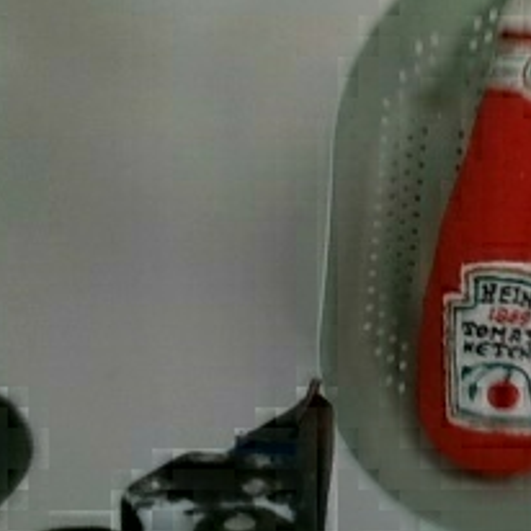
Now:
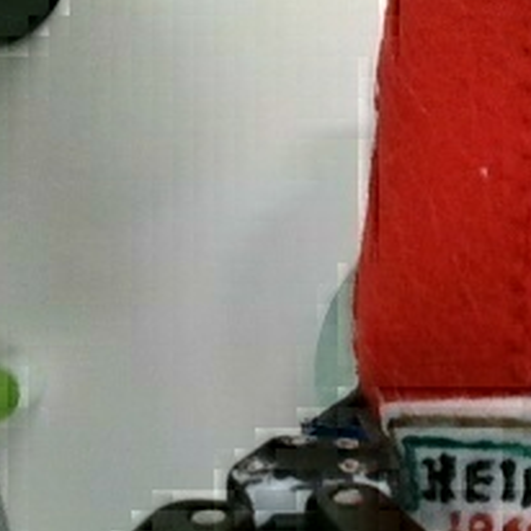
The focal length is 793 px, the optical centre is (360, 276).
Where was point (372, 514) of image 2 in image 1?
on the gripper
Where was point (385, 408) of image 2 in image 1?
moved
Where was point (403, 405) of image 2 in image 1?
moved
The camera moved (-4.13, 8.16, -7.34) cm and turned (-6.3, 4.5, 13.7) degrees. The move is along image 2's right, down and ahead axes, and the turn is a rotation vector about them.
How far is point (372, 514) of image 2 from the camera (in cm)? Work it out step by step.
Match in image 1: it moves with the camera, so can't triangulate
Depth by eye ≈ 10.5 cm
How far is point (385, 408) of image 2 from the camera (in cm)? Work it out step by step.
Match in image 1: it moved, so can't triangulate
Depth by eye ≈ 13.9 cm
